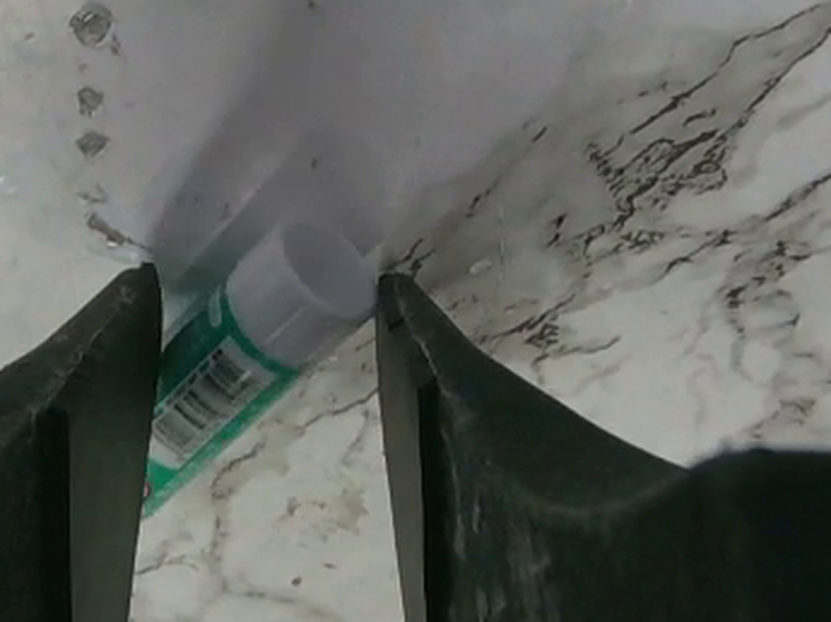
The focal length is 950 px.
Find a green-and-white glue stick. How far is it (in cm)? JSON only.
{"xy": [295, 295], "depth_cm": 13.6}
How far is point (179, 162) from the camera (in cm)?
14.3
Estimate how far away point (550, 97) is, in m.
0.13
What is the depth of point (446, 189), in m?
0.14
